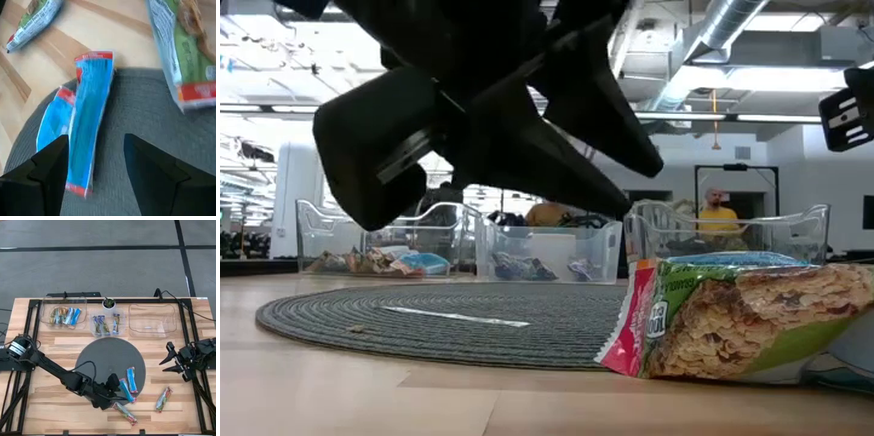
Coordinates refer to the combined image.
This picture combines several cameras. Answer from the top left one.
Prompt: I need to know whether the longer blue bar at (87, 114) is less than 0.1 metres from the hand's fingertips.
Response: Yes.

